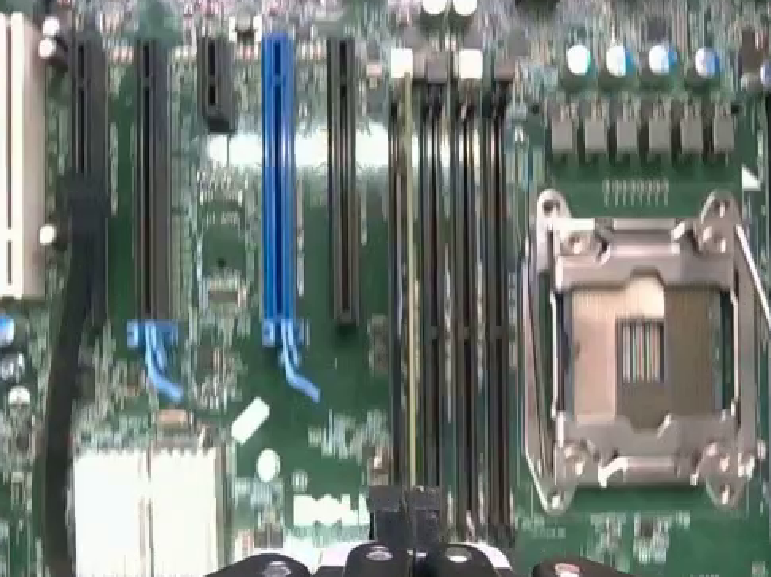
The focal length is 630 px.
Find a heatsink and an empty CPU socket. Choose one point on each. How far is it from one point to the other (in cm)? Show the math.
Heatsink: at (148, 511), depth ≈ 19.5 cm
Empty CPU socket: at (646, 353), depth ≈ 20.1 cm
Gap in the image plane ≈ 16.5 cm
Depth gap = 20.1 - 19.5 = 0.6 cm
Straight-line distance = √(gap in the image plane² + depth gap²) = √(16.5² + 0.6²) = 16.5 cm
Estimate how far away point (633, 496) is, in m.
0.203
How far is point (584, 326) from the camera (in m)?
0.200
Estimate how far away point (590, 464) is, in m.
0.198
